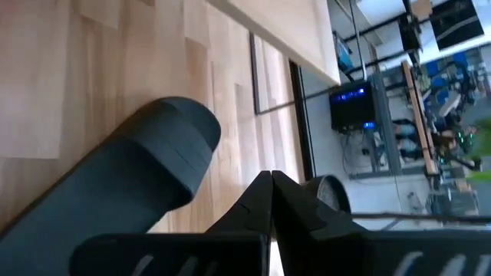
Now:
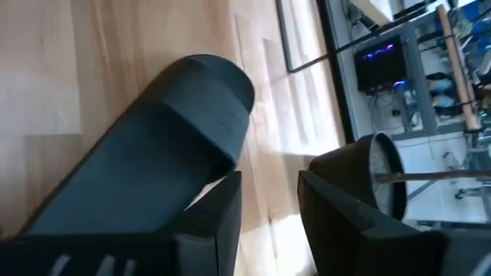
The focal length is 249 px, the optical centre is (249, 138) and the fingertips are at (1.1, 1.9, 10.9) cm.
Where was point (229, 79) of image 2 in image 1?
[198, 121]
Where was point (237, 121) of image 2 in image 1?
[200, 159]
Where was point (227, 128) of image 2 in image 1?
[190, 164]
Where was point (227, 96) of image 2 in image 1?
[193, 137]
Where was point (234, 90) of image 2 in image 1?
[201, 130]
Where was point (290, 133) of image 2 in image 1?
[252, 168]
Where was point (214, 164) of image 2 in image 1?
[175, 195]
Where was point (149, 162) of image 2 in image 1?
[116, 189]
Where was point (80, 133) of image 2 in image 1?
[58, 157]
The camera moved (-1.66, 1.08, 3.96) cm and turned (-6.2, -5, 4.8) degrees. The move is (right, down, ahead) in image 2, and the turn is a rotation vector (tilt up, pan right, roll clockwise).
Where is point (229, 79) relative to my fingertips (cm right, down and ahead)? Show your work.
Match in image 1: (198, 121)
Lens distortion: small
Corrected for the turn = (198, 121) rotated by (6.2, 5, -4.8) degrees = (217, 98)
Parallax in y = 98 - 79 = 19 px
Pixels from centre = 98 - 138 = -40 px
Depth = (focal length × move down - pixels from centre × move ahead) / parallax = (249 × 1.08 - (-40) × 3.96) / 19 = (268.92 - (-158.4)) / 19 = 427.32 / 19 = 22.5 cm
Right of the camera = (x - centre x) × depth / focal length = (229 - 249) × 22.5 / 249 = -1.8 cm
Down from the camera = (y - centre y) × depth / focal length = (79 - 138) × 22.5 / 249 = -5.3 cm
Offset = (right, down, depth) - fingertips = (-1.8, -5.3, 22.5) - (1.1, 1.9, 10.9) = (-2.9, -7.2, 11.6) cm
Would closing now pinch that exact spot? no
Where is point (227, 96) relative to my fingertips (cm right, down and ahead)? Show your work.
Match in image 1: (193, 137)
Lens distortion: small
Corrected for the turn = (193, 137) rotated by (6.2, 5, -4.8) degrees = (214, 114)
Parallax in y = 114 - 96 = 18 px
Pixels from centre = 114 - 138 = -24 px
Depth = (focal length × move down - pixels from centre × move ahead) / parallax = (249 × 1.08 - (-24) × 3.96) / 18 = (268.92 - (-95.04)) / 18 = 363.96 / 18 = 20.2 cm
Right of the camera = (x - centre x) × depth / focal length = (227 - 249) × 20.2 / 249 = -1.8 cm
Down from the camera = (y - centre y) × depth / focal length = (96 - 138) × 20.2 / 249 = -3.4 cm
Offset = (right, down, depth) - fingertips = (-1.8, -3.4, 20.2) - (1.1, 1.9, 10.9) = (-2.9, -5.3, 9.3) cm
Would closing now pinch that exact spot? no
